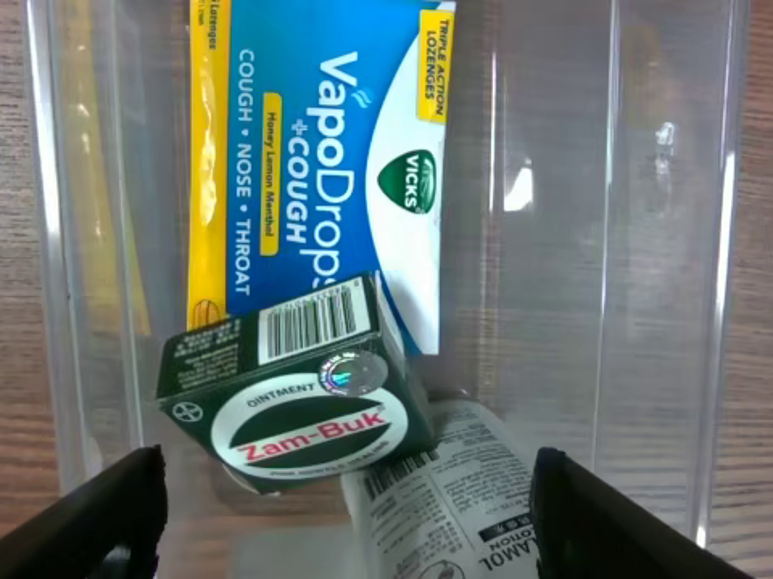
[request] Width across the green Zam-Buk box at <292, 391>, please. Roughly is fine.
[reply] 59 mm.
